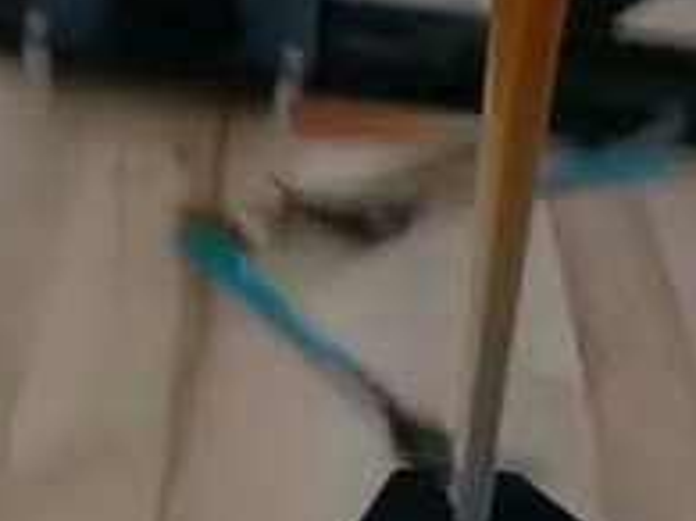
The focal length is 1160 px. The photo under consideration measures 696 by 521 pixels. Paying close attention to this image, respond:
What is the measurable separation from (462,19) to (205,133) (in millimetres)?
146

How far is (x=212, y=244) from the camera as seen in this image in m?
0.43

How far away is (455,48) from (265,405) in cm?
22.6

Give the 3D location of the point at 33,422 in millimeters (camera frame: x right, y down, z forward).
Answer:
(-95, 49, 349)

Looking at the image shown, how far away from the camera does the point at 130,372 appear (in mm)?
372

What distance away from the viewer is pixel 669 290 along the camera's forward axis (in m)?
0.46

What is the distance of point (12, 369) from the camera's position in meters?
0.37

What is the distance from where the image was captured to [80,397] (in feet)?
1.18

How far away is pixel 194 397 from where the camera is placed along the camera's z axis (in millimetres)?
368

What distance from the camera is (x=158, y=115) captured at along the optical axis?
49.6 centimetres

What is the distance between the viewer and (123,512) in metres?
0.33

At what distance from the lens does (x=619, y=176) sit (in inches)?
20.30

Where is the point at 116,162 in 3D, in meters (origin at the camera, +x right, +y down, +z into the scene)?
(-0.092, -0.038, 0.465)

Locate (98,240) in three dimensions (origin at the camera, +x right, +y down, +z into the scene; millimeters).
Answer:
(-91, -7, 424)
